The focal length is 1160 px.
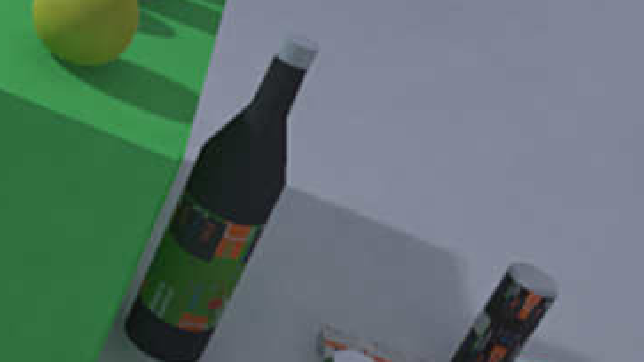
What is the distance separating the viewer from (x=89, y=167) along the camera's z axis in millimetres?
741

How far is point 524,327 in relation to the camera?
1.14 meters

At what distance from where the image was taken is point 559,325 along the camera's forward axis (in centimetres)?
140.8

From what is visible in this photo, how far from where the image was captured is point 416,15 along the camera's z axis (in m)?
2.40

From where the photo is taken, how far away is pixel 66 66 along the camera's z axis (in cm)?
79.3

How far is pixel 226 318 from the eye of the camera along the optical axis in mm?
1098
